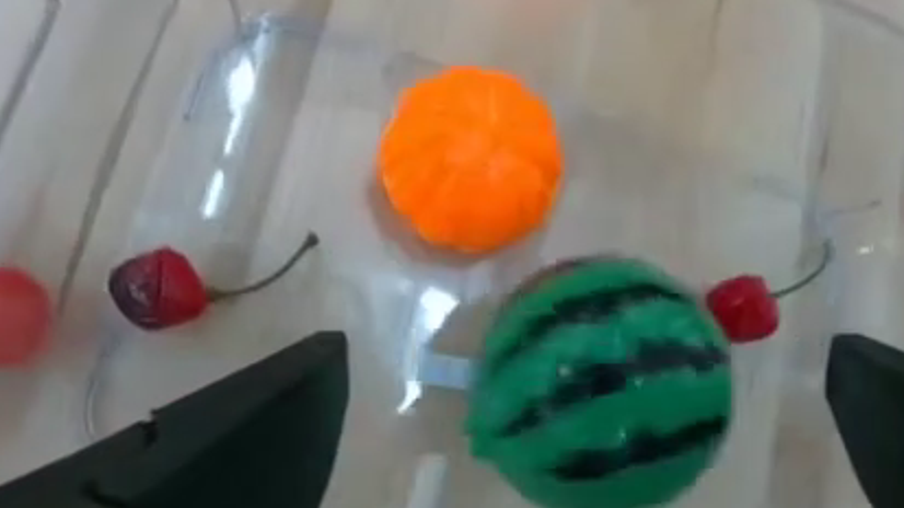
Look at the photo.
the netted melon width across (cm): not found
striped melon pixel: (603, 382)
